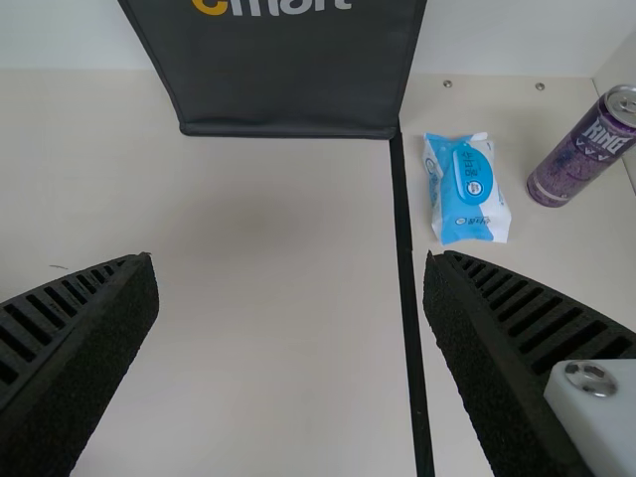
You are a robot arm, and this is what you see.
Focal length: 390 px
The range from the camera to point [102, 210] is 486 mm.
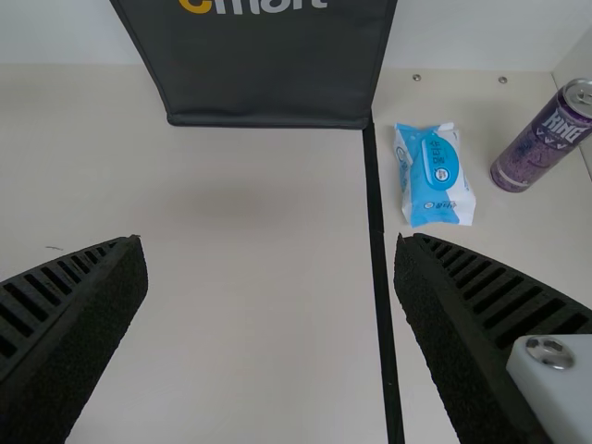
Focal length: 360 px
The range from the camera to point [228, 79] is 458 mm.
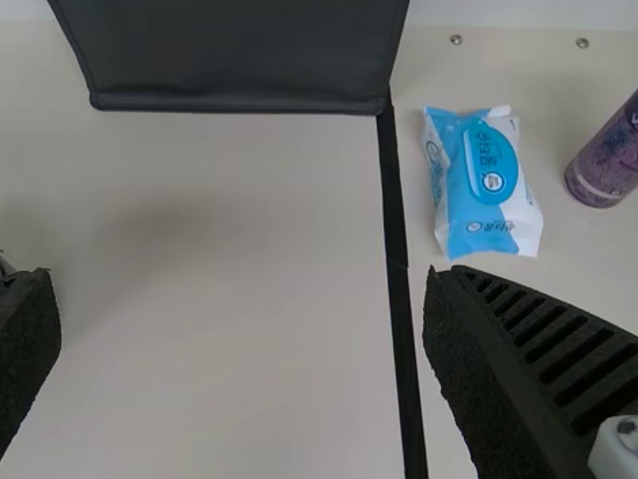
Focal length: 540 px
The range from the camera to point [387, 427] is 416 mm.
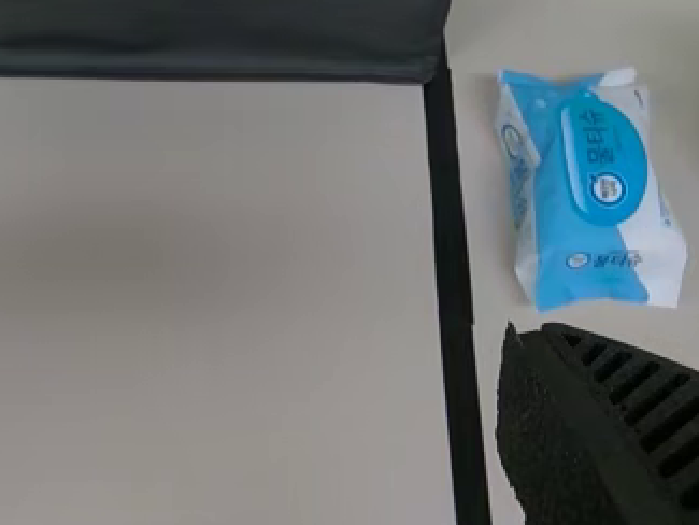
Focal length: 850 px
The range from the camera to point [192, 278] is 472 mm.
